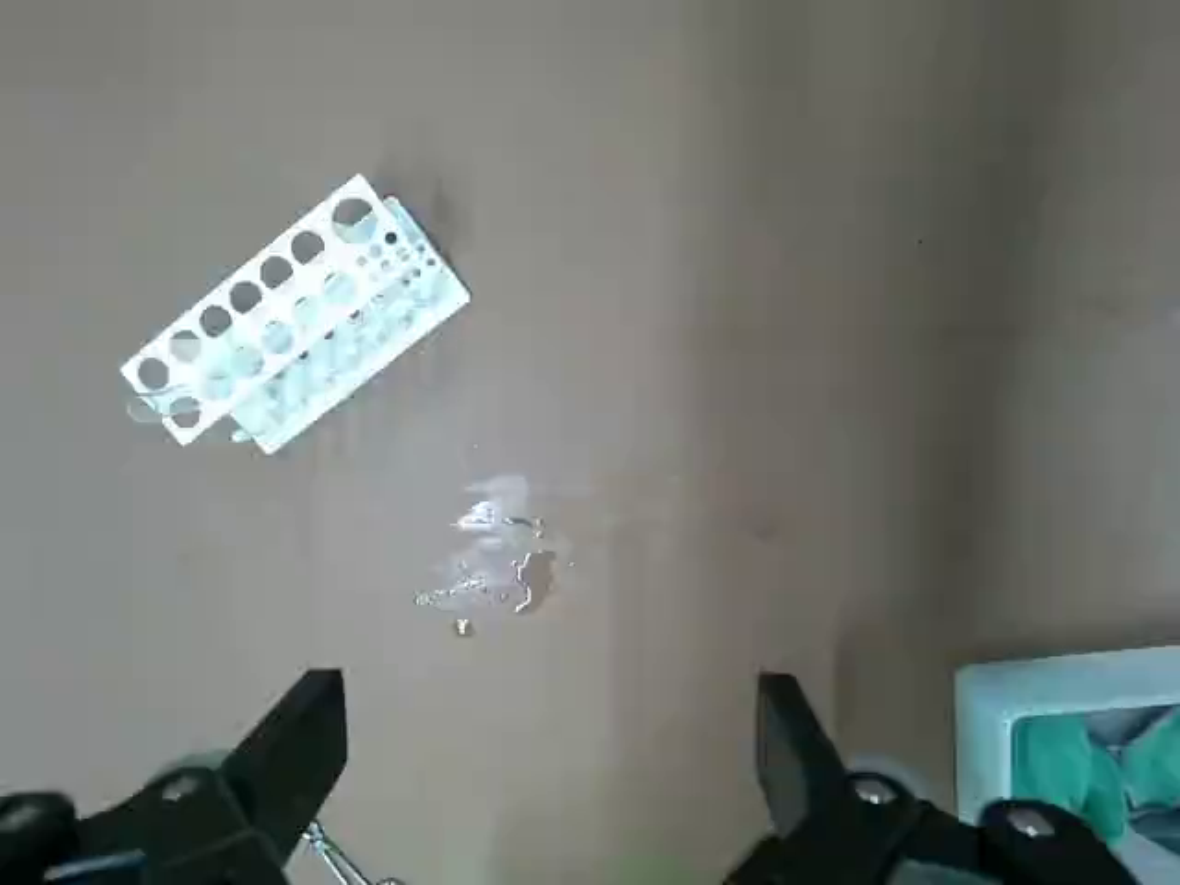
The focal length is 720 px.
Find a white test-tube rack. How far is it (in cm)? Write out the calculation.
Position in the image: (284, 312)
Edges: (167, 433), (422, 230)
Size in pixels = √((422 - 167)² + (433 - 230)²) = 326 px
Physical size ≈ 24.0 cm
Distance from the camera = focal length × physical size / size in pixels = 720 × 24.0 / 326 = 53.0 cm
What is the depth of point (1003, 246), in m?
0.569
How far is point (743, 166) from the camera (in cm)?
56.0
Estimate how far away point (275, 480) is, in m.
0.614
